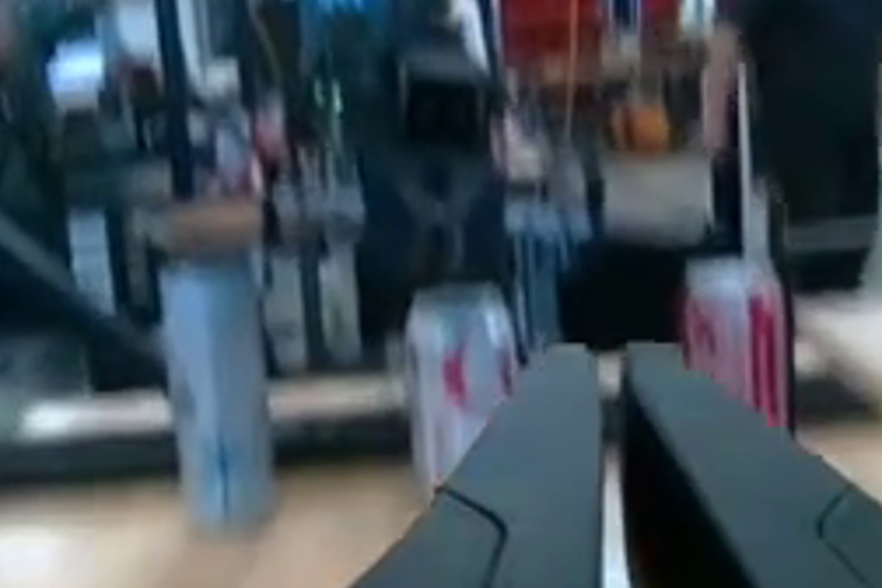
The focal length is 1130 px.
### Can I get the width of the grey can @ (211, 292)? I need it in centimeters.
Probably around 5.7 centimeters.

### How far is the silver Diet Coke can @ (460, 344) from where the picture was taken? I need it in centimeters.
Estimated at 64.8 centimeters.

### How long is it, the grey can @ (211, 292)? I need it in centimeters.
It's about 16.6 centimeters long.

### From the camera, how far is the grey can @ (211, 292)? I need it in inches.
I'd say 25.7 inches.

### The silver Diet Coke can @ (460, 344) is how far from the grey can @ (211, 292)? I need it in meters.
Just about 0.147 meters.

